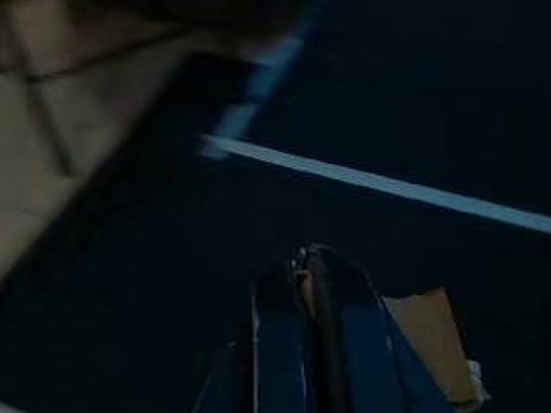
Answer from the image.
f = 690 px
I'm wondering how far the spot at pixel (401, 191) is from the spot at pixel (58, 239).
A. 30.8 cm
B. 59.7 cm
B
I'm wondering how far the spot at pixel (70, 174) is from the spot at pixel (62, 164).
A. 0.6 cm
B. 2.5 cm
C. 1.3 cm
B
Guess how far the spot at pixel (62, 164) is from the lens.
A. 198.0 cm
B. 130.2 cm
B
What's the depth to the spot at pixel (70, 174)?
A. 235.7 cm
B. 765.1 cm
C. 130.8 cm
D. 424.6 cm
C
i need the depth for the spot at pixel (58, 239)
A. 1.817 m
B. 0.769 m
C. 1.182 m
C
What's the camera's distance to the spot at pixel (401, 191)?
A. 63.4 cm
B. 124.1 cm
B
